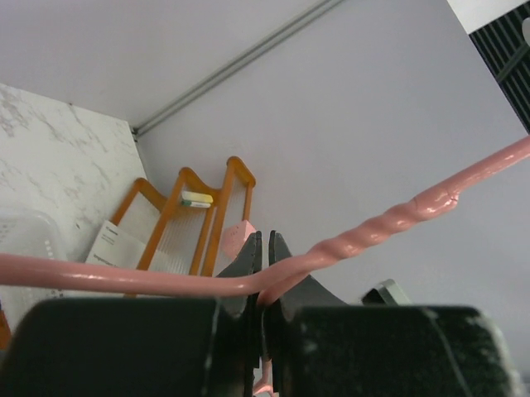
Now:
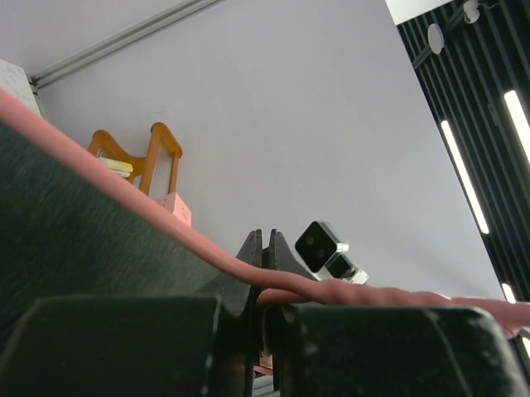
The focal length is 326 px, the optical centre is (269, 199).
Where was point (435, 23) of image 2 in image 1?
out of view
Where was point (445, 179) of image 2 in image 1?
out of view
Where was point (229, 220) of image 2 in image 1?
[302, 245]
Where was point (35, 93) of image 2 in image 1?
[135, 141]
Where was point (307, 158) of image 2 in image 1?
[378, 180]
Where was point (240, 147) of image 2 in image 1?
[309, 174]
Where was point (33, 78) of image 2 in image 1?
[135, 128]
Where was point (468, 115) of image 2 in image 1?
out of view
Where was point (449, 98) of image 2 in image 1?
out of view
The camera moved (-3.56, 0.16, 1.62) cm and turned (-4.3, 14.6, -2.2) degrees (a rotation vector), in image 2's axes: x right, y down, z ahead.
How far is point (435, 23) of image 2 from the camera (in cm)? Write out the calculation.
Same point in image 1: out of view, so can't triangulate
Estimated depth ~ 243.5 cm
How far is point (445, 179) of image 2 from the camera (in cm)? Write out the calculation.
Same point in image 1: out of view, so can't triangulate
Estimated depth ~ 78.5 cm
